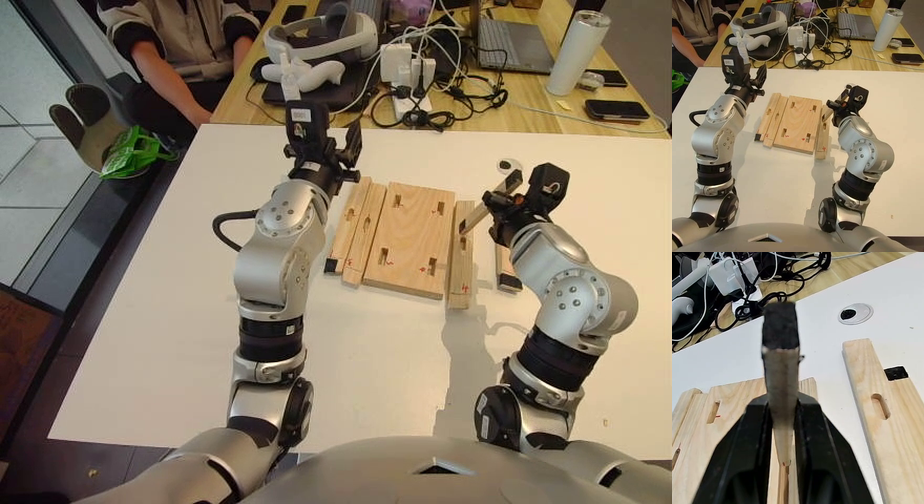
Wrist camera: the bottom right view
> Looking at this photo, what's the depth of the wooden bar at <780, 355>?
5.4 centimeters
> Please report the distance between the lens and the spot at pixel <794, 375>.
6.4 centimeters
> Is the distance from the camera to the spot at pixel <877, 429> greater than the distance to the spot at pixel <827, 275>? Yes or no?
No
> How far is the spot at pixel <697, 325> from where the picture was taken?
46.0 centimeters
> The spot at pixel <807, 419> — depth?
7.2 centimeters
